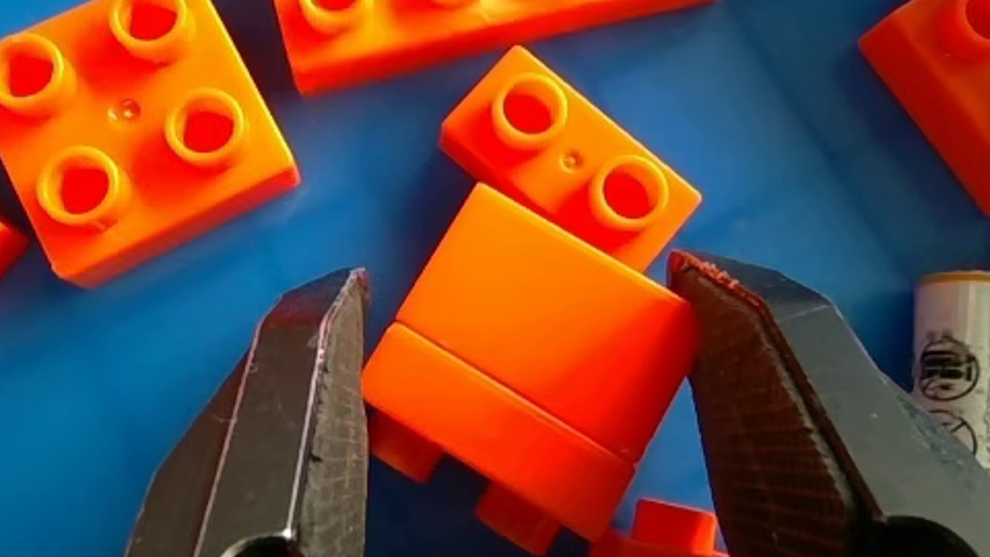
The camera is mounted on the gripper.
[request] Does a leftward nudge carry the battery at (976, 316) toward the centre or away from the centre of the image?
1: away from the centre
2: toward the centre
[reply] 2: toward the centre
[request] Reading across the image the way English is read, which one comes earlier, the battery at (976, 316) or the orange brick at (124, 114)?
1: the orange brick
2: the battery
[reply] 1: the orange brick
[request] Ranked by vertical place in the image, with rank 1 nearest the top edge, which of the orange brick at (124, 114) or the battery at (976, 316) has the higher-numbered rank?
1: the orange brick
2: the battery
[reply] 2: the battery
